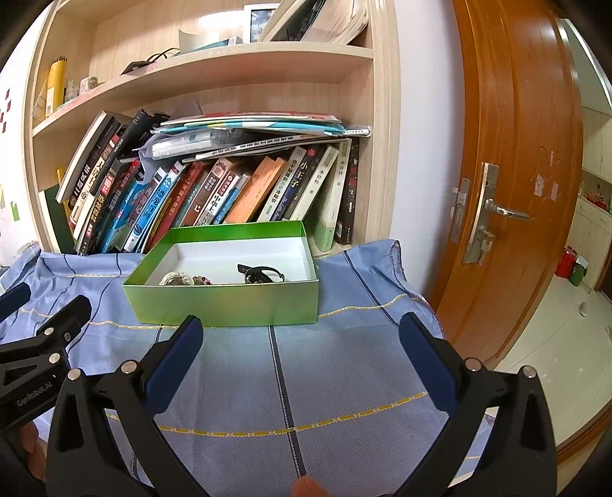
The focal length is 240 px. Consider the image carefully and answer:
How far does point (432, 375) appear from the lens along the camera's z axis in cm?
7.1

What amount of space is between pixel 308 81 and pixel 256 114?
0.838 feet

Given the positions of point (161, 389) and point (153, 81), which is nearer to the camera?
point (161, 389)

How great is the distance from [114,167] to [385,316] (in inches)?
20.12

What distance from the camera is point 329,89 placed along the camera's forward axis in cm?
49.3

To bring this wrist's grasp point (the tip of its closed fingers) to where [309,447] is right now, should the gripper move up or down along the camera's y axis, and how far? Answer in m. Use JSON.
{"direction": "down", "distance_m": 0.142}

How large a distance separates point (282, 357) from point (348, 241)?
12.34 inches

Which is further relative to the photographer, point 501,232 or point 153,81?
point 501,232

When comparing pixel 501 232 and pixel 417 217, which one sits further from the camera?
pixel 417 217

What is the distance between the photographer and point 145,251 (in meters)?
0.44

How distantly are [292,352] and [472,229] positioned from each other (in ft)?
1.20

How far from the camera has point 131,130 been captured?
0.31 metres

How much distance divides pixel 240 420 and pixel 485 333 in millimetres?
719

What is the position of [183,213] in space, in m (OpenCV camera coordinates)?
(-0.239, -0.071, 0.425)

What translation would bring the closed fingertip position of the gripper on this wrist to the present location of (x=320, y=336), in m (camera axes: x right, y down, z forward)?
(0.022, 0.076, 0.158)

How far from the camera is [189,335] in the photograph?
0.09m

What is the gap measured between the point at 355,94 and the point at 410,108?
11.1 cm

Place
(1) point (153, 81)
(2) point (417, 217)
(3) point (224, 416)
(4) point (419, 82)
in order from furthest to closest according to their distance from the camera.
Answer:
(2) point (417, 217) > (4) point (419, 82) > (1) point (153, 81) > (3) point (224, 416)

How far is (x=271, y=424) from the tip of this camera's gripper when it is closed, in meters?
0.15

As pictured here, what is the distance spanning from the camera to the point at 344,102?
459 mm

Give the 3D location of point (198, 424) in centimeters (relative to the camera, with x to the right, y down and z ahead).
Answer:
(-10.5, 17.6, 17.0)

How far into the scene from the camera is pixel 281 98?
19.49 inches

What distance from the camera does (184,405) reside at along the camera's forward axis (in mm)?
187

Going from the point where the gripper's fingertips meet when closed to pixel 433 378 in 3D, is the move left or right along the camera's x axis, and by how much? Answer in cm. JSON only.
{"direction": "right", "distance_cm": 4.9}

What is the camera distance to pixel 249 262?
451 millimetres

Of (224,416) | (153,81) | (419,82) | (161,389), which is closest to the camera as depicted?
(161,389)

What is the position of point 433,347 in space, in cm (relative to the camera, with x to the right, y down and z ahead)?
(5.1, 3.8, 7.5)
